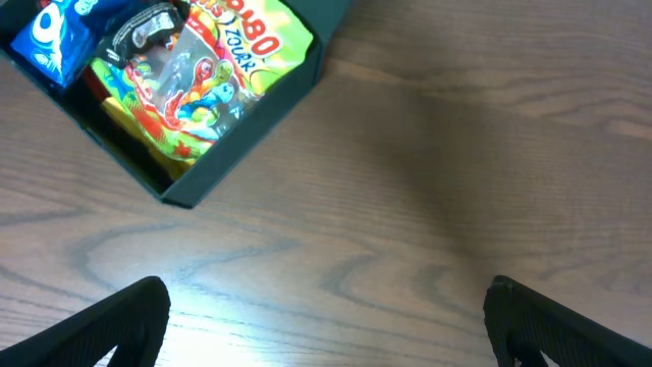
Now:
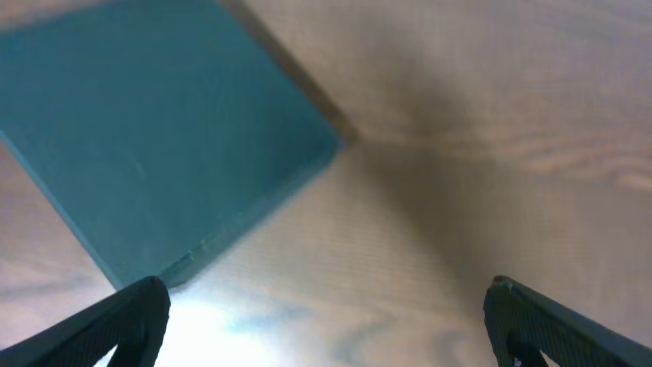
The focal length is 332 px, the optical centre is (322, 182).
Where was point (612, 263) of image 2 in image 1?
[598, 207]
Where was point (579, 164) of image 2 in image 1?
[571, 110]
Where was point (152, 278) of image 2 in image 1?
on the gripper
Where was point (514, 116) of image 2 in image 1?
[509, 62]
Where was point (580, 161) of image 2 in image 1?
[573, 108]
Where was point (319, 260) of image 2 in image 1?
[310, 197]
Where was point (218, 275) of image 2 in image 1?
[211, 209]
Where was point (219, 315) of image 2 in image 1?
[213, 246]
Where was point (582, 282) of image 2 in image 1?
[567, 224]
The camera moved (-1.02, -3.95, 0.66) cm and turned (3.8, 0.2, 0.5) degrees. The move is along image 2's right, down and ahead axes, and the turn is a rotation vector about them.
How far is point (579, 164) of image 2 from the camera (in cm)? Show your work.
Same point in image 1: (571, 110)
Lens distortion: small
With the camera's turn undone = (571, 110) rotated by (-3.8, -0.2, -0.5) degrees = (566, 131)
Shift in y = 131 - 164 = -33 px
Pixels from centre = 131 - 182 = -51 px
Depth = (focal length · move down - pixels from centre · move ahead) / shift = (332 · (-3.95) - (-51) · 0.66) / (-33) = (-1311.4 - (-33.66)) / (-33) = -1277.74 / (-33) = 38.7 cm
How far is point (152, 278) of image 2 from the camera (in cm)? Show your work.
Same point in image 1: it moves with the camera, so can't triangulate
Depth ≈ 9.1 cm
